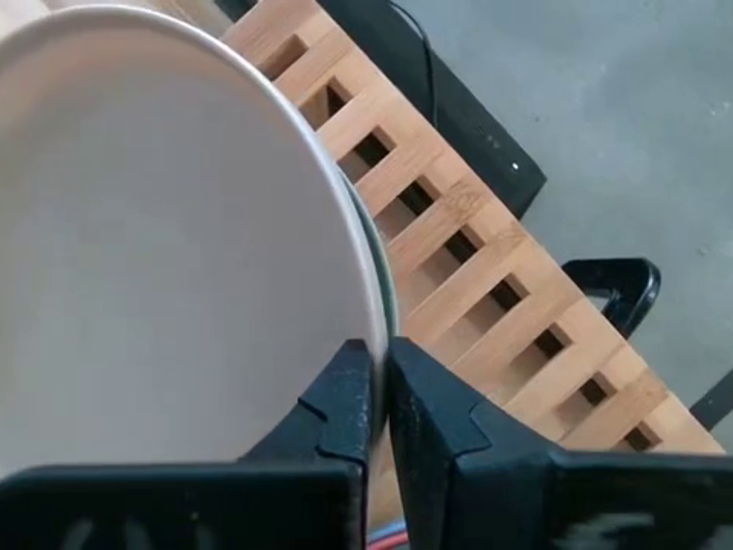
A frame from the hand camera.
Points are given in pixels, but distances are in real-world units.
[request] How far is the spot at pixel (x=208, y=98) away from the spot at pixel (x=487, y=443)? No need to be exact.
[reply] 113 mm
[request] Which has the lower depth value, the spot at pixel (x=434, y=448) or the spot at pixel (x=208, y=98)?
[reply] the spot at pixel (x=434, y=448)
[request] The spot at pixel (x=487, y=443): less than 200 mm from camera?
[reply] yes
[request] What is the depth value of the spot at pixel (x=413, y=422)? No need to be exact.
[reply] 78 mm
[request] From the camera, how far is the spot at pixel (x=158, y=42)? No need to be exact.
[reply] 132 mm
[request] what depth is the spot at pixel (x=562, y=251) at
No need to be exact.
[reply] 1230 mm
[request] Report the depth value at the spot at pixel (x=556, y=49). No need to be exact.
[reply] 1231 mm
